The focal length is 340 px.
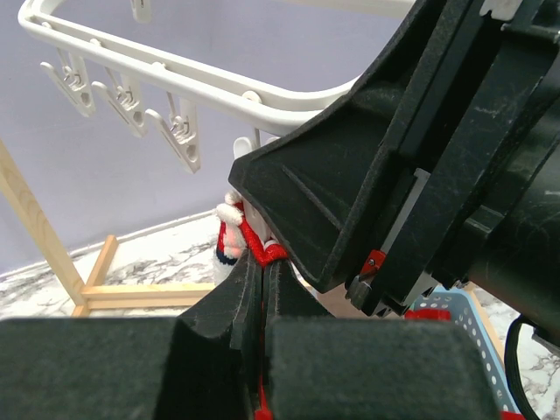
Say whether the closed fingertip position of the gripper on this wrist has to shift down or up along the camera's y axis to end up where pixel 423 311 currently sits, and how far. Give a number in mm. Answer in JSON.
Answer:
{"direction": "down", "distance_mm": 117}

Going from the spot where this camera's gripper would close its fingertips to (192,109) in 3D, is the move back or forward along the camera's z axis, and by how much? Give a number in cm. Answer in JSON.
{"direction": "forward", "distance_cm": 4.6}

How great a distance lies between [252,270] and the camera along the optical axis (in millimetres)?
113

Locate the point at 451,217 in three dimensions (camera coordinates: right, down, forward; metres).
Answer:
(0.040, 0.001, 0.081)

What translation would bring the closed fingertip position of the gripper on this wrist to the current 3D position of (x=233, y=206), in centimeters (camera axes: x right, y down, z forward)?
(-1.8, -2.3, 2.1)

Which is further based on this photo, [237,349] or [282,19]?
[282,19]

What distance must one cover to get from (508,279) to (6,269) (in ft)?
2.38

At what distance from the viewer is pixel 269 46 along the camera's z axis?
559mm

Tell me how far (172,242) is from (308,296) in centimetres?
58.3

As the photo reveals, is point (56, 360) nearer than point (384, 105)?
Yes

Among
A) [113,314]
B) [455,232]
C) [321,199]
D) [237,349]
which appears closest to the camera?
[237,349]

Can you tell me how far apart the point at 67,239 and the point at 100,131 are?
0.21 metres

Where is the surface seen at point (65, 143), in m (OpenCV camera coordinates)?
(-0.321, -0.104, 0.500)

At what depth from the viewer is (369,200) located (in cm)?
9.9

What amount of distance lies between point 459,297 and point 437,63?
0.45 metres

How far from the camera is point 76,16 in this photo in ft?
1.36

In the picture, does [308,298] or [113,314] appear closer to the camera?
[308,298]

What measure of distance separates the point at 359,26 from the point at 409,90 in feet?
2.04

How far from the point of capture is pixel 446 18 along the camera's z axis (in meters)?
0.08

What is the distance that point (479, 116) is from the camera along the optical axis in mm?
74

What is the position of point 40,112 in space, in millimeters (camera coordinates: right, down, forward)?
(-329, -138, 461)

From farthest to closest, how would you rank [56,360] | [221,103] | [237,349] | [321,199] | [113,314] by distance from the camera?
[113,314], [221,103], [321,199], [237,349], [56,360]

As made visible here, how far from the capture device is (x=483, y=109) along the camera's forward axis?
73mm

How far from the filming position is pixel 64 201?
55.3 centimetres

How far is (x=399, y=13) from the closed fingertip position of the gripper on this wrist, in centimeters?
15.3

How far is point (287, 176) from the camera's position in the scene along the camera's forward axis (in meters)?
0.14

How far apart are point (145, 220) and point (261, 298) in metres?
0.59
